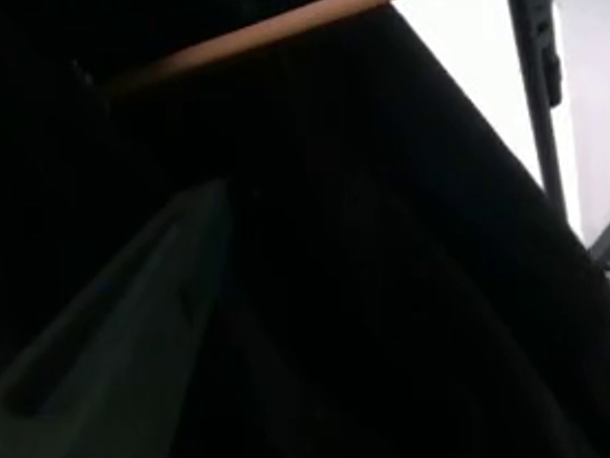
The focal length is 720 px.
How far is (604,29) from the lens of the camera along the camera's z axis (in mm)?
1327

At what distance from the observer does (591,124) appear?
122.8cm

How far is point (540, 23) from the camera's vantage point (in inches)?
25.84

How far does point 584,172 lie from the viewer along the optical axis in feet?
3.878
